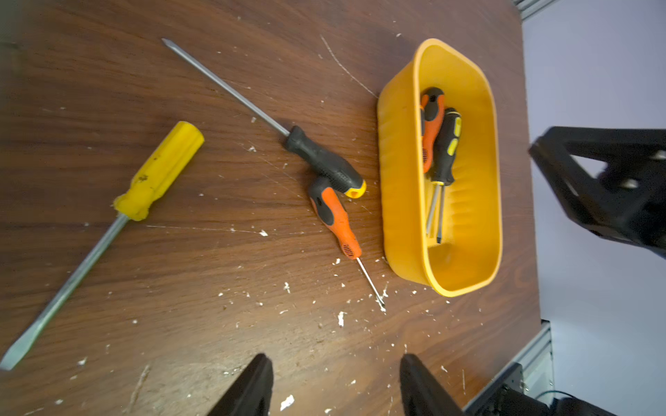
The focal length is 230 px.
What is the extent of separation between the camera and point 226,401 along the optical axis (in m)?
0.066

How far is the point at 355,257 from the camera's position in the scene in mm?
240

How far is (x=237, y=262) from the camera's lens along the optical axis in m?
0.188

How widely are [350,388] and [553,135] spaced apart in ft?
0.935

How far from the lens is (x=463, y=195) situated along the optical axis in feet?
1.089

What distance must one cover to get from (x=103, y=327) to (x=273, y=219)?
12.6 centimetres

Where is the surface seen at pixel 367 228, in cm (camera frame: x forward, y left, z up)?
(26.5, -3.9, -0.5)

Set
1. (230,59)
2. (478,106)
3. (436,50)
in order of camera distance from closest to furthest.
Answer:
(230,59), (436,50), (478,106)

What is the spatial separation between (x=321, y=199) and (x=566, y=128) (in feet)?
0.670

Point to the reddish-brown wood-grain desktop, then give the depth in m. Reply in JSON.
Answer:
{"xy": [215, 270], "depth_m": 0.180}

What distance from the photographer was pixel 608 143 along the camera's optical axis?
0.169 meters

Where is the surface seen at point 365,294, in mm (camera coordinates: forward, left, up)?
(260, -36, -73)

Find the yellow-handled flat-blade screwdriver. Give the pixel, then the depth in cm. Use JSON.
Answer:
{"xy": [158, 172], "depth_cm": 14.8}

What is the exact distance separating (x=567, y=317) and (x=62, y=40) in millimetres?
884

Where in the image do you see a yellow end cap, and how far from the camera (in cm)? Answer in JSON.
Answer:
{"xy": [357, 192], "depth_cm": 23.2}

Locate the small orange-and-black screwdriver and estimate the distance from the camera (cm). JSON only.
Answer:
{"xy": [335, 215], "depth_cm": 21.6}

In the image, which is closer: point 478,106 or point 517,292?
point 478,106

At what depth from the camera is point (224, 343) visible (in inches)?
7.13

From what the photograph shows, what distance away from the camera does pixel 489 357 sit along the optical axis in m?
0.418

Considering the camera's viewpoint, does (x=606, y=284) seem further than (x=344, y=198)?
Yes

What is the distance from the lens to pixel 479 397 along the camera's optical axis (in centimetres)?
38.8
